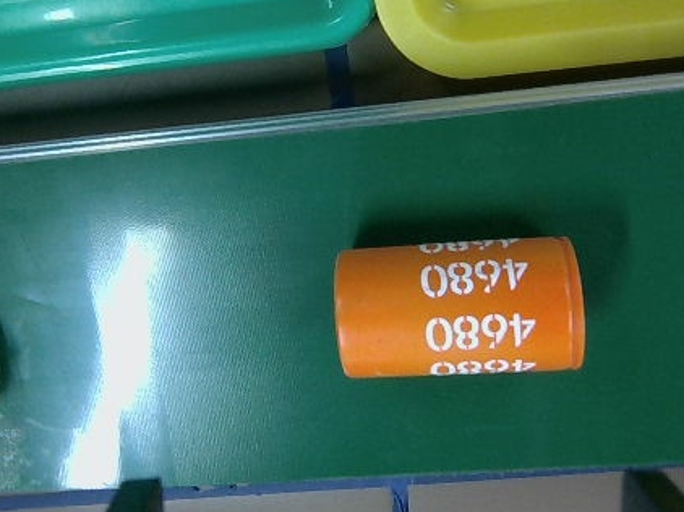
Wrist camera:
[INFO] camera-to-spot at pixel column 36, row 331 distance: 31 cm.
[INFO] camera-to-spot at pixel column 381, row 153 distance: 27 cm.
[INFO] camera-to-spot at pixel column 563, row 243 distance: 25 cm.
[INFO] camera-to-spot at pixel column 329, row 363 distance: 30 cm.
